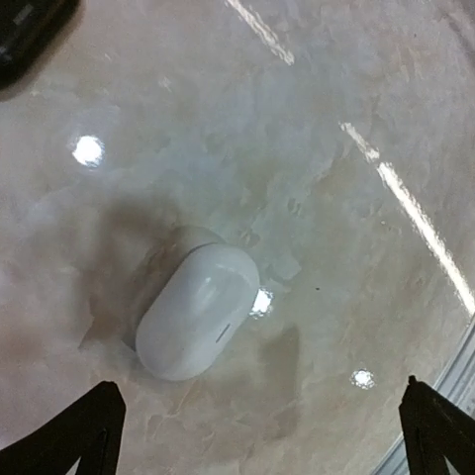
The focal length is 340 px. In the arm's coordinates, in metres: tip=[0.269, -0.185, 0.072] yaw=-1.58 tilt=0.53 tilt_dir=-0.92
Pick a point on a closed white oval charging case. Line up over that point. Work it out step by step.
Closed white oval charging case: pixel (196, 310)
Going straight down, the gripper lands at: (199, 325)
Offset right in the image ≈ -0.005 m
Offset up in the image ≈ 0.013 m
Image right, in the arm's axes = (cos(yaw), sin(yaw)) = (cos(-1.58), sin(-1.58)) = (-0.009, -1.000)
Image up, in the arm's axes = (-sin(yaw), cos(yaw)) = (1.000, -0.009)
Move = offset right · image right + offset up · image up = -0.005 · (-0.009, -1.000) + 0.013 · (1.000, -0.009) = (0.013, 0.005) m
New position = tip + move = (0.269, -0.185) + (0.013, 0.005) = (0.282, -0.180) m
Length of the move = √(0.013² + 0.005²) = 0.014 m
Lined up already (within 0.02 m)? 0.014 < 0.02, so yes
